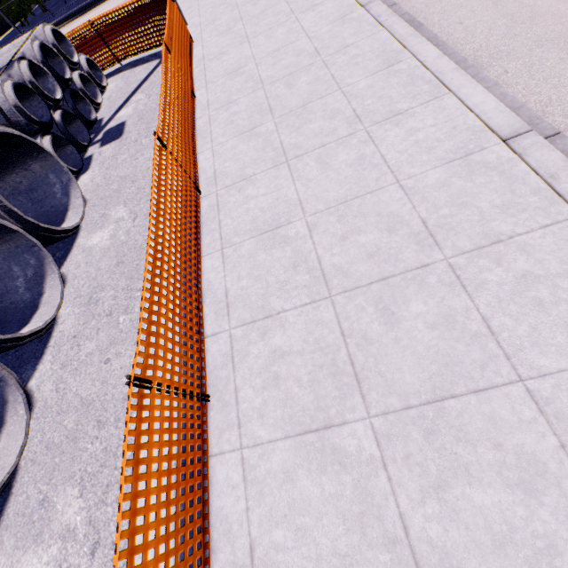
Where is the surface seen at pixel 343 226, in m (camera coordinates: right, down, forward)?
(0.75, -0.72, 3.55)

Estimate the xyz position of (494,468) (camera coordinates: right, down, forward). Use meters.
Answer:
(1.57, 1.37, 2.11)

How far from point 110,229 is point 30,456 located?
3.72 meters

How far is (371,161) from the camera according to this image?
391 cm

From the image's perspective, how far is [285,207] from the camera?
4031mm

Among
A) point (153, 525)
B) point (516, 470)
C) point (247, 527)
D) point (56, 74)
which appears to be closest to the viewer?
point (153, 525)

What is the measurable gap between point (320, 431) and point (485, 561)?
1328 mm

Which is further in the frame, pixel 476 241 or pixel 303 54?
pixel 303 54

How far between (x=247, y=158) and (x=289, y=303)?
2.91 metres

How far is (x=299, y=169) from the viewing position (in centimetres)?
430

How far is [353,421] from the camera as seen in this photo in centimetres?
254

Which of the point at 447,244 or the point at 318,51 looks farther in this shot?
the point at 318,51

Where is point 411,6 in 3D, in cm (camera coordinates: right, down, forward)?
(266, -579, 593)

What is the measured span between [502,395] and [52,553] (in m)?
4.66

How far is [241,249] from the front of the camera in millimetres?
3918

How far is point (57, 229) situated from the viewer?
523 cm

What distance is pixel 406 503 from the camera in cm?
217

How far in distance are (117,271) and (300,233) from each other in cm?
323

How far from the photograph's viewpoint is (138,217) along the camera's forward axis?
5.32 m

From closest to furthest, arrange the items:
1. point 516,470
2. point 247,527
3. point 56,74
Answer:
point 516,470 < point 247,527 < point 56,74

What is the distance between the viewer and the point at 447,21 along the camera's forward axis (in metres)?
5.29

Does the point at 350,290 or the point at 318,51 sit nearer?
the point at 350,290

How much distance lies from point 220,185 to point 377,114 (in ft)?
8.82
